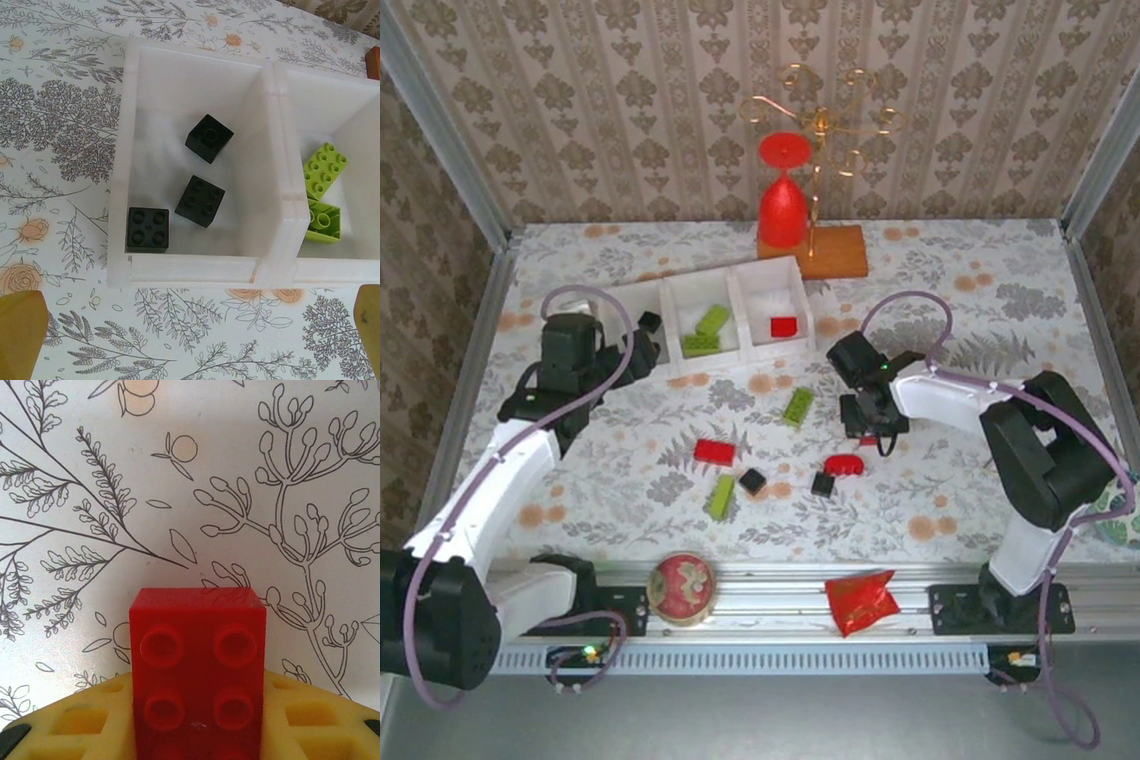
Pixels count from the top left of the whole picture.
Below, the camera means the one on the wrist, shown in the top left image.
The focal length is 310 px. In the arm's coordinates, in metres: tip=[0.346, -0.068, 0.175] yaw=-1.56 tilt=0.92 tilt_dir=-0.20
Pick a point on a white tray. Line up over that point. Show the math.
White tray: pixel (200, 268)
Spot straight below the gripper: (146, 323)
Error right in the picture ≈ 0.032 m
Error up in the picture ≈ 0.034 m
Picture right, in the arm's axes = (cos(yaw), sin(yaw)) = (cos(-1.56), sin(-1.56)) = (0.011, -1.000)
Picture up, in the arm's axes = (-sin(yaw), cos(yaw)) = (1.000, 0.011)
Move = error right × picture right + error up × picture up = 0.032 × (0.011, -1.000) + 0.034 × (1.000, 0.011) = (0.034, -0.032) m
Goal = tip + move = (0.346, -0.068) + (0.034, -0.032) = (0.380, -0.100) m
Distance to move = √(0.034² + (-0.032)²) = 0.047 m
Lined up to begin with (within 0.02 m)? 0.047 ≥ 0.02, so no
